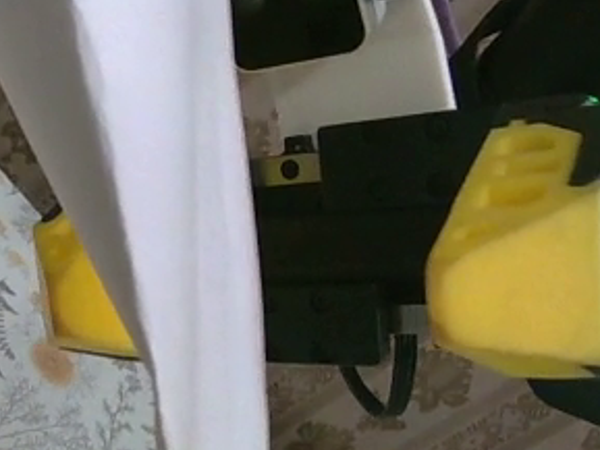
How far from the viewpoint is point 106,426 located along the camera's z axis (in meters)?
0.596

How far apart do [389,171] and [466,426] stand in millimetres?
607

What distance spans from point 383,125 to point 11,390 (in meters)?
0.411

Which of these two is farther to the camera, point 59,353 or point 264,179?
point 59,353

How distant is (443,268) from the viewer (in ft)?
0.470

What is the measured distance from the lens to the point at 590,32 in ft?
0.885

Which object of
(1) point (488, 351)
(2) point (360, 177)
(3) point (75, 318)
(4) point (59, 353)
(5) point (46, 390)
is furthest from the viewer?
(4) point (59, 353)

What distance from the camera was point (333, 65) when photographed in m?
0.230

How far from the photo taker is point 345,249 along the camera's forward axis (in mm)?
229

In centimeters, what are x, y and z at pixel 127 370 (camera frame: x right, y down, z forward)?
(-14.5, 12.2, 66.4)

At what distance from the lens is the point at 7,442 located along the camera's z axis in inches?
19.80

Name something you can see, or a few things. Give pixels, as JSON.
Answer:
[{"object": "letter", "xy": [106, 59]}]

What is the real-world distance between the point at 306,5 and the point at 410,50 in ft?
0.100

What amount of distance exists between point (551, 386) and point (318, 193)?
12.5 centimetres

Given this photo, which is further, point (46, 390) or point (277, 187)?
point (46, 390)

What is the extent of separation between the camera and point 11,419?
0.520m

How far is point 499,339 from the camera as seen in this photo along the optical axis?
0.145 meters

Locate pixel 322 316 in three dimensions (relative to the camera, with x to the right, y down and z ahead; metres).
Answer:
(0.006, 0.026, 0.231)
